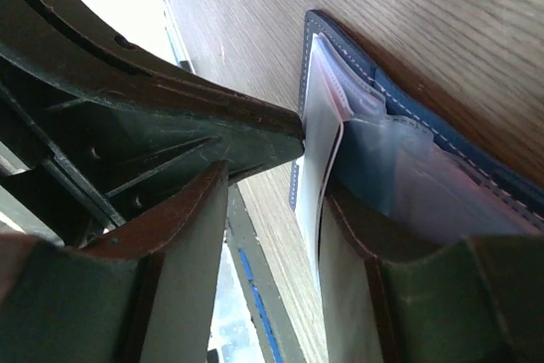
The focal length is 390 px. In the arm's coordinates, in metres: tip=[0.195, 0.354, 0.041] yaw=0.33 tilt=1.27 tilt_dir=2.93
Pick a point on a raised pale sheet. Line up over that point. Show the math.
Raised pale sheet: pixel (317, 156)
Spot straight below the gripper: (330, 162)
Error right in the image ≈ 0.008 m (measured in the arm's xy plane; from this camera angle, the point appears left of the landing spot)
Error up in the image ≈ 0.007 m
Image right, in the arm's axes = (cos(yaw), sin(yaw)) = (cos(0.33), sin(0.33)) = (0.946, 0.324)
Image up, in the arm's axes = (-sin(yaw), cos(yaw)) = (-0.324, 0.946)
Move = error right × image right + error up × image up = 0.008 × (0.946, 0.324) + 0.007 × (-0.324, 0.946) = (0.005, 0.009) m
Target = tip + move = (0.195, 0.354) + (0.005, 0.009) = (0.200, 0.363) m
Length of the move = √(0.005² + 0.009²) = 0.010 m
Lined up already (within 0.02 m)? 0.010 < 0.02, so yes
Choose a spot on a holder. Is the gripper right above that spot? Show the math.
Holder: pixel (453, 135)
Spot straight below the gripper: (330, 162)
Error right in the image ≈ 0.063 m
Error up in the image ≈ 0.036 m
Image right, in the arm's axes = (cos(yaw), sin(yaw)) = (cos(0.33), sin(0.33)) = (0.946, 0.324)
Image up, in the arm's axes = (-sin(yaw), cos(yaw)) = (-0.324, 0.946)
Move = error right × image right + error up × image up = 0.063 × (0.946, 0.324) + 0.036 × (-0.324, 0.946) = (0.048, 0.054) m
Target = tip + move = (0.195, 0.354) + (0.048, 0.054) = (0.243, 0.408) m
Length of the move = √(0.048² + 0.054²) = 0.072 m
Lined up (within 0.02 m)? 0.072 ≥ 0.02, so no
